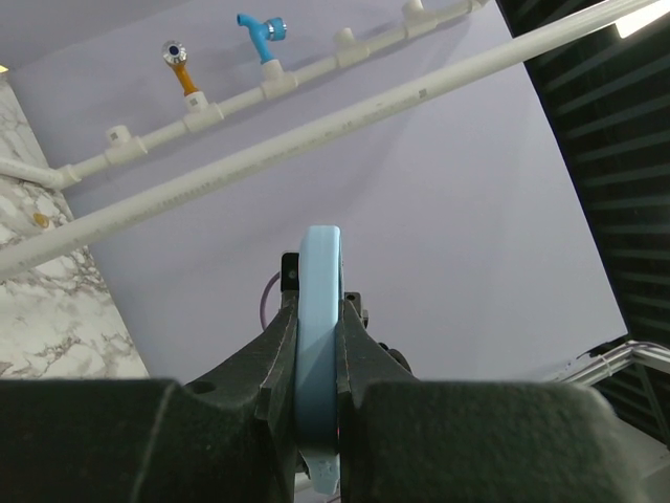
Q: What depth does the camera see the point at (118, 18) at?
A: ~75.8 centimeters
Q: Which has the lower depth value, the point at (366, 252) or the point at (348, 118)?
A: the point at (348, 118)
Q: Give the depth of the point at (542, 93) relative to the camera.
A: ~256.5 centimeters
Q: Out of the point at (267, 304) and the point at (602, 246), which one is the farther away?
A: the point at (602, 246)
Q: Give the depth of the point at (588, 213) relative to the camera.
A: ~266.7 centimeters
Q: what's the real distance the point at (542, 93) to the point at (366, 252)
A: ~236.5 centimeters
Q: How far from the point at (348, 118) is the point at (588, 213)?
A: ~280.4 centimeters
